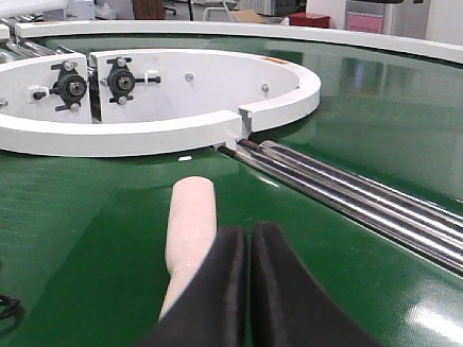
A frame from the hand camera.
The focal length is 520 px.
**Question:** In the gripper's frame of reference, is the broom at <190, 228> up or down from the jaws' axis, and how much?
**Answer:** down by 13.9 cm

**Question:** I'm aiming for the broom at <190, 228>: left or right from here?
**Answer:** left

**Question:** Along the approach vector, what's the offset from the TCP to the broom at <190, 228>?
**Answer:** approximately 23.9 cm

